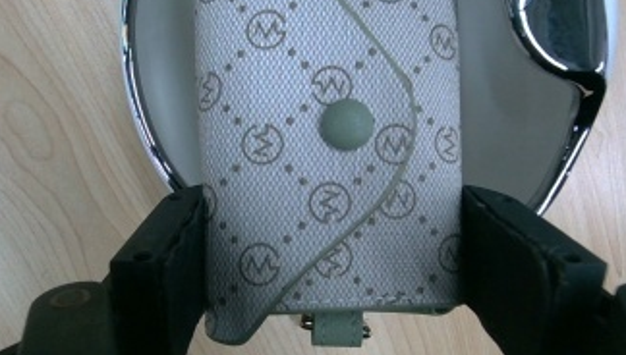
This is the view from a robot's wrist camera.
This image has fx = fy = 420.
Between the spot at pixel (138,190) and the spot at pixel (213,315), the one more in the foreground is the spot at pixel (213,315).
From the lens, the spot at pixel (495,240) is about 7.9 centimeters away.
Relative to the camera, the spot at pixel (85,161) sits at a depth of 16.9 centimeters.
Measured in 3D, the distance from the spot at pixel (51,238) to the spot at pixel (273,282) is 13.4 centimeters.
The spot at pixel (51,238) is at a depth of 16.9 centimeters.
Given the spot at pixel (625,110) and the spot at pixel (273,282), the farther one from the lens is the spot at pixel (625,110).
